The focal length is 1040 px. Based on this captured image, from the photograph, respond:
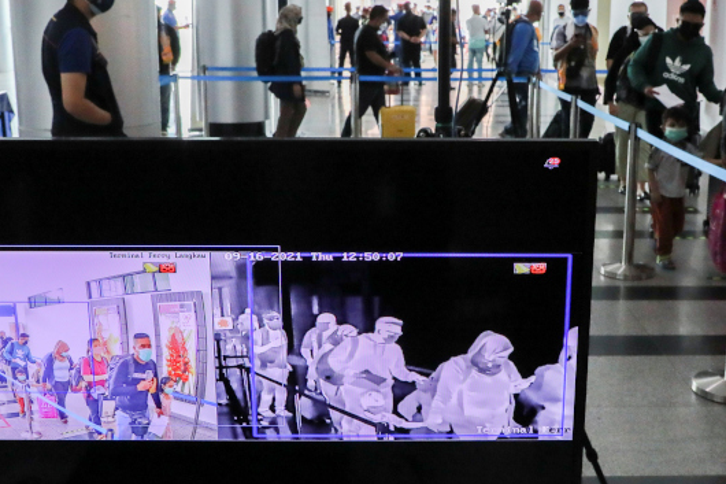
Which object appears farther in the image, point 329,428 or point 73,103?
point 73,103

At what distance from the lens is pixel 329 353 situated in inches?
54.4

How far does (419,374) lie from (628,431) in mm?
2967

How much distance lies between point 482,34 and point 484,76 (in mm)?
1458

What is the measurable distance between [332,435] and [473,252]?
1.06ft

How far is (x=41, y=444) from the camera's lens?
4.78 ft

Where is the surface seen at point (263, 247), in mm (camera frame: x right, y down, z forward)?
(-128, 7, 1356)

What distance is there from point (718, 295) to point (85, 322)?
17.6 feet

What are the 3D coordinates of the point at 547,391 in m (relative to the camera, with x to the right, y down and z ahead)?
(0.25, 0.20, 1.40)

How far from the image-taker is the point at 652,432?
13.5ft

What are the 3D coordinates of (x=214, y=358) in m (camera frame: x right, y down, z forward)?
(-0.20, 0.16, 1.39)

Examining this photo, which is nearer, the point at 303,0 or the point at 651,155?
the point at 651,155

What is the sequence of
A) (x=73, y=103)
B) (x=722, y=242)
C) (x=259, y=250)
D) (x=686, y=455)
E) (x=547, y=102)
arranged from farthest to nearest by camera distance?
(x=547, y=102), (x=722, y=242), (x=73, y=103), (x=686, y=455), (x=259, y=250)

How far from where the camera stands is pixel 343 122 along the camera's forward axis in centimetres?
1574

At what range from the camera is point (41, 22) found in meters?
7.35

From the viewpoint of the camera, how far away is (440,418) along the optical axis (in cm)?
141

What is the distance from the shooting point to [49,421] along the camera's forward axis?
1444 mm

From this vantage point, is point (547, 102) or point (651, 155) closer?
point (651, 155)

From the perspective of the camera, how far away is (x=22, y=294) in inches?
54.7

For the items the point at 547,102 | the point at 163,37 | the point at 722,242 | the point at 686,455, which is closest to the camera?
the point at 686,455

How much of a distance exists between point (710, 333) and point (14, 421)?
4.58 meters

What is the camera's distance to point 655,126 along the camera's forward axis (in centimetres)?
742

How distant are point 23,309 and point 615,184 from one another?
30.5 feet
